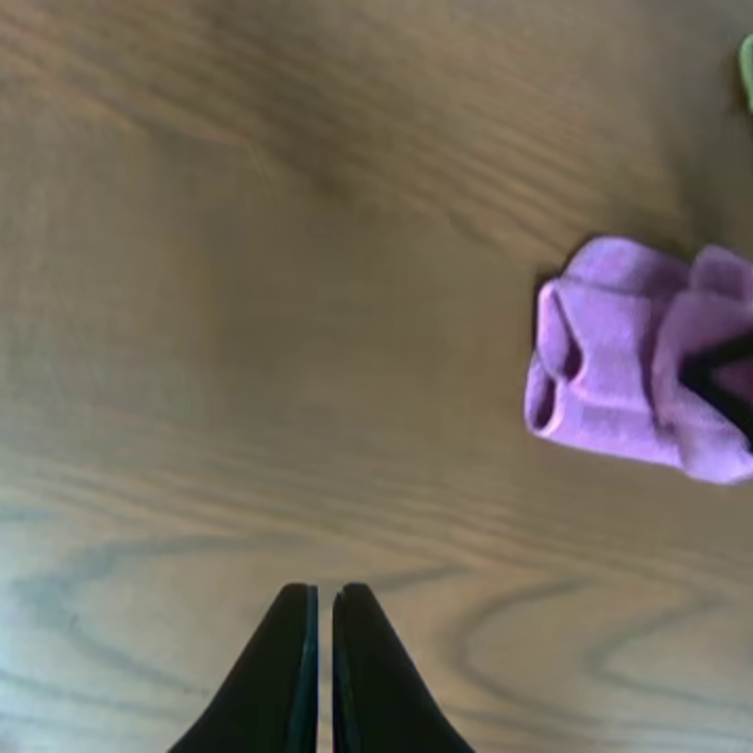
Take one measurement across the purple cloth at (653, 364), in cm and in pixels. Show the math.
True size ≈ 13.0 cm
Endpoints: (644, 461), (663, 257)
Size in the image = sqrt((663 - 644)^2 + (461 - 257)^2) = 205 px
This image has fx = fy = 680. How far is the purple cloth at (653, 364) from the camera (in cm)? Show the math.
Depth = focal length * true size / size in the image = 680 * 13.0 / 205 = 43.1 cm
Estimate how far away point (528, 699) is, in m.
0.379
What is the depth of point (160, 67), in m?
0.327
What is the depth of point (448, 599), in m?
0.365
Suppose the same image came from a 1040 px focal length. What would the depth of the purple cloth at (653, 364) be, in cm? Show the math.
Depth = focal length * true size / size in the image = 1040 * 13.0 / 205 = 66.0 cm
